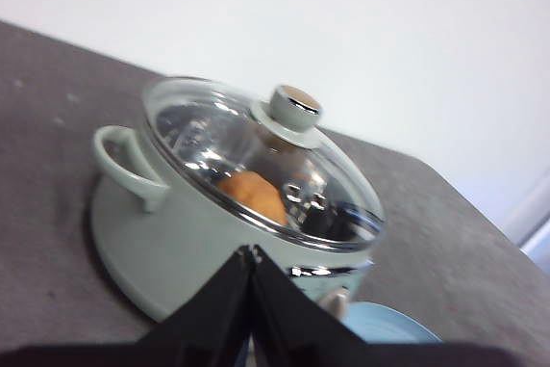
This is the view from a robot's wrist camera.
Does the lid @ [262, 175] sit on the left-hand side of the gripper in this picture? No.
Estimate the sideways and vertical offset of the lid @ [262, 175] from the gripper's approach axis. Right by 1.3 centimetres, then down by 7.5 centimetres.
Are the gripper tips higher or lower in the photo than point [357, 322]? Higher.
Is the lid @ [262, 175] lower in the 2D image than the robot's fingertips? No.
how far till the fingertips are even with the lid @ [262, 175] About 26.5 centimetres.
